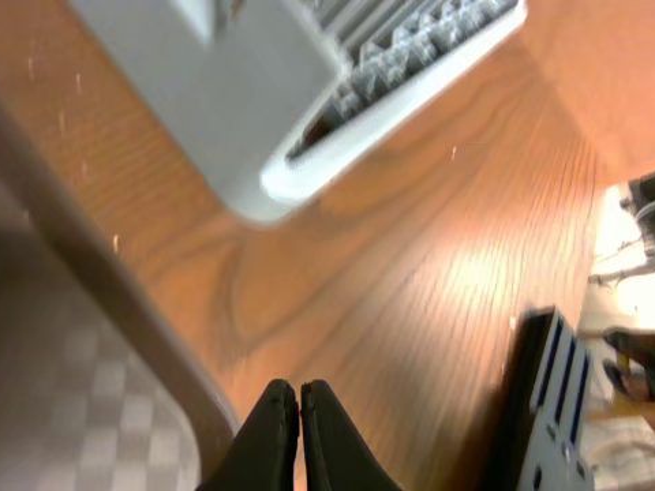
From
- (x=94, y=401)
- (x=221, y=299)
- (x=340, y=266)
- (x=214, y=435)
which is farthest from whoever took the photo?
(x=340, y=266)

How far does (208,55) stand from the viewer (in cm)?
19.3

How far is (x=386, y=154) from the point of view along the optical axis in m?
0.333

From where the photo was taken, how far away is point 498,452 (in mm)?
301

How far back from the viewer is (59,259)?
0.168m

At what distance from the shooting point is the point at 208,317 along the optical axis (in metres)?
0.202

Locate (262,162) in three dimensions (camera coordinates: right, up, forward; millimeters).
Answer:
(-31, 39, 206)

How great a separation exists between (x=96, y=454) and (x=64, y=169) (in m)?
0.116

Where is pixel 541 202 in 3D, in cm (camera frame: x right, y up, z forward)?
(22.2, 4.5, 48.0)

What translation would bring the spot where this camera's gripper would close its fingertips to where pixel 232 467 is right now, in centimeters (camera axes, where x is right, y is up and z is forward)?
(-0.5, 0.4, -3.6)

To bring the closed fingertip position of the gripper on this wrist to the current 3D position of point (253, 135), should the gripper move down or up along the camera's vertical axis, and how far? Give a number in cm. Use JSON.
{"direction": "up", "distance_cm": 8.5}

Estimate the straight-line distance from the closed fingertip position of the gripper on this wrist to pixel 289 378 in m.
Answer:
0.129

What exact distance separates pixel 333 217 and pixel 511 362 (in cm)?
18.5

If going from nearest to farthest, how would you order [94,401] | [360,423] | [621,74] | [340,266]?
[94,401] → [360,423] → [340,266] → [621,74]

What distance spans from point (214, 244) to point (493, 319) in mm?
234

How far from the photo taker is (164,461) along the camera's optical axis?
0.557 feet

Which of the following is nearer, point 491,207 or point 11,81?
point 11,81

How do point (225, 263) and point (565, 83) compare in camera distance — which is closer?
point (225, 263)

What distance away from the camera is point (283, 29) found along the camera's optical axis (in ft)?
0.560

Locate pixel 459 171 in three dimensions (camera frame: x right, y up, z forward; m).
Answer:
(0.112, 0.064, 0.391)

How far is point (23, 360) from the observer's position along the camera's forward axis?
150 millimetres

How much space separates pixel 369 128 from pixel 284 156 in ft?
0.263

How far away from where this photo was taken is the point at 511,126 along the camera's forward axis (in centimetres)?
49.2

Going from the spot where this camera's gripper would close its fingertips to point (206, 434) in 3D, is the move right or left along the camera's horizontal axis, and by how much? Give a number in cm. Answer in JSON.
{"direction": "left", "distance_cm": 4.3}

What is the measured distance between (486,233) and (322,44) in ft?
0.882

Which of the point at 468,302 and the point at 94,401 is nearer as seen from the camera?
the point at 94,401

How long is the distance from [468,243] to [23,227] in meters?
0.306
